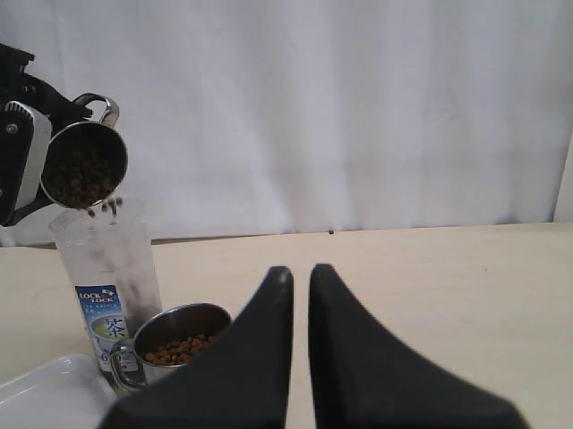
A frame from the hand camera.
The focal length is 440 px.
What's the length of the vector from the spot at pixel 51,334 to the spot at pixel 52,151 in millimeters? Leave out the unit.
321
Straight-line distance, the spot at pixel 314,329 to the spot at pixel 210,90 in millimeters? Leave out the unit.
579
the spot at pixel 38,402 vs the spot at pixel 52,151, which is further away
spot at pixel 38,402
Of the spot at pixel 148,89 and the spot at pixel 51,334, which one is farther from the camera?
spot at pixel 148,89
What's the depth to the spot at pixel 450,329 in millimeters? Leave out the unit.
477
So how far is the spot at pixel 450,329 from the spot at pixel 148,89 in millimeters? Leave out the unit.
507
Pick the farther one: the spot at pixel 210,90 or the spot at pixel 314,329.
spot at pixel 210,90
